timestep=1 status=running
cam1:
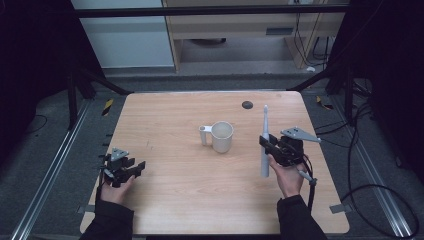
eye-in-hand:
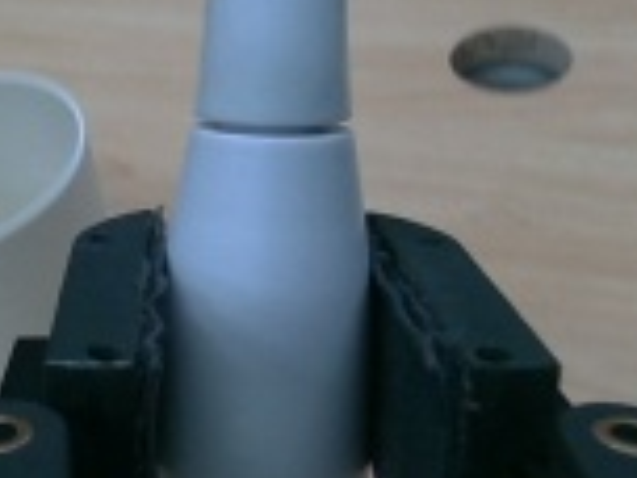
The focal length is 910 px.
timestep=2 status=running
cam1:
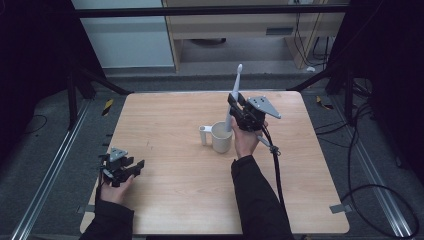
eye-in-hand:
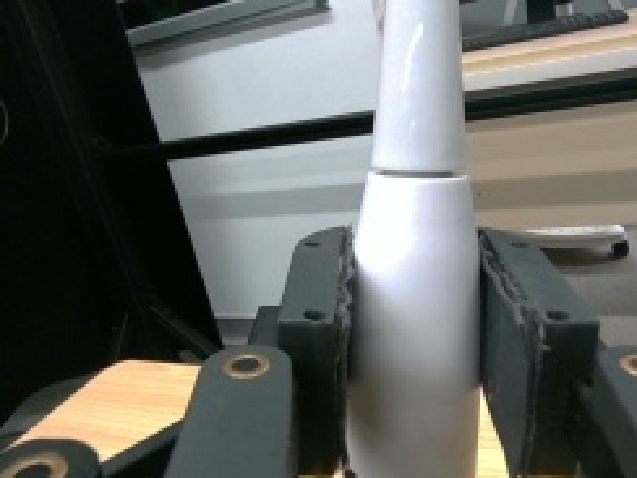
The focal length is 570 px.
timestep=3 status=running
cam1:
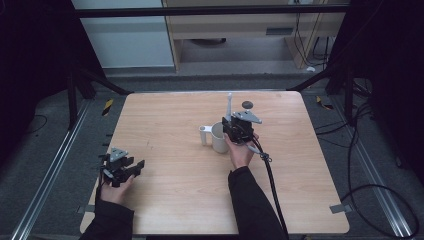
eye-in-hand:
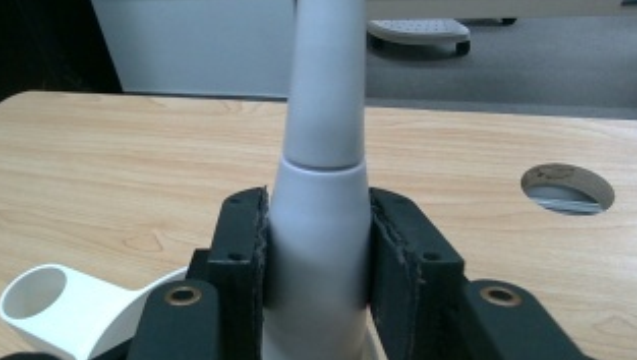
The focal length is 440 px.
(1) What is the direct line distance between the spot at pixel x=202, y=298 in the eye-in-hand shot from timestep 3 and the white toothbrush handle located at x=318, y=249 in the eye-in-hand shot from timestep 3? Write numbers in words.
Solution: Three centimetres.
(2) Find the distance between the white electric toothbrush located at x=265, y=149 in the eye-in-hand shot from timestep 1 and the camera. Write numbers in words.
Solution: Nine centimetres.
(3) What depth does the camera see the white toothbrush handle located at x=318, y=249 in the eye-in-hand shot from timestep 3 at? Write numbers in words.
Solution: Nine centimetres.
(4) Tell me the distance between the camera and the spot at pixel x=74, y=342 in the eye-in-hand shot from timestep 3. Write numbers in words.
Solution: Ten centimetres.
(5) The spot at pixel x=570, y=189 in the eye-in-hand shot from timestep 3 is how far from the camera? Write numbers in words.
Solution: Thirty centimetres.
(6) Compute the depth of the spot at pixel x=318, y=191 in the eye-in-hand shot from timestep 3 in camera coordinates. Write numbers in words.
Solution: Nine centimetres.
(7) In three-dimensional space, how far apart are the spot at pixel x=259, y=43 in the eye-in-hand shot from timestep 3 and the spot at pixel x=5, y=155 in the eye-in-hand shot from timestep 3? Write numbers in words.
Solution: One hundred nine centimetres.
